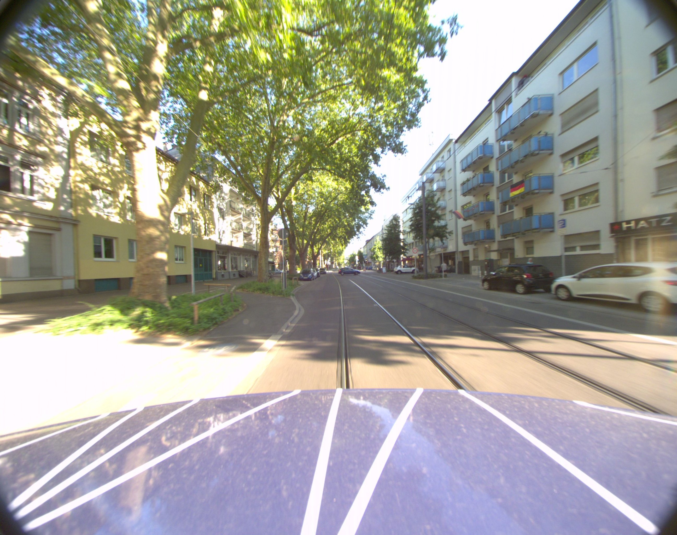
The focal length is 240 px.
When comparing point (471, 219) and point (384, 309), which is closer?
point (384, 309)

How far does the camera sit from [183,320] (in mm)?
6936

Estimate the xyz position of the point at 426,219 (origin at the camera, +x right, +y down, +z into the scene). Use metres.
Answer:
(9.50, -5.52, 25.93)

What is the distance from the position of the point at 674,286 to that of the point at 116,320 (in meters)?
15.2

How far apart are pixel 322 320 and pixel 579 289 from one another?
30.9 ft

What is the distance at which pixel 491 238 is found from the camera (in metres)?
23.2

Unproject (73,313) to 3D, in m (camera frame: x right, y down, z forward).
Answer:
(-11.13, 1.80, 9.94)

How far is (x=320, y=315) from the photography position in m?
8.53

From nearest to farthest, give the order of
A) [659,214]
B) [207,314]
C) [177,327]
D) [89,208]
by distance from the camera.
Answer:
[177,327]
[207,314]
[659,214]
[89,208]

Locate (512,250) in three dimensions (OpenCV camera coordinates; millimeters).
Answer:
(15029, -1711, 20738)

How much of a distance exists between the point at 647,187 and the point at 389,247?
114 feet

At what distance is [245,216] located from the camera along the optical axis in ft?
138

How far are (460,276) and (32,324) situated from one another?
31.8 metres

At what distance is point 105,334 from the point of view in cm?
603

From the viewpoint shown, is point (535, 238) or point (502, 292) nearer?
point (502, 292)

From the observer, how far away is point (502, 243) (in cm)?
2241

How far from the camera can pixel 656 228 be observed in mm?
11005

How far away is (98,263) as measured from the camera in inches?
643

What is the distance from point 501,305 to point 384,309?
483 centimetres

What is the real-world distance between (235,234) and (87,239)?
2424 centimetres

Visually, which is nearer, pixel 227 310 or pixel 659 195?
pixel 227 310

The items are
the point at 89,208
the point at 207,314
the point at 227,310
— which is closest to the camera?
the point at 207,314

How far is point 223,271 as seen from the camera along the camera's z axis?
3376 centimetres
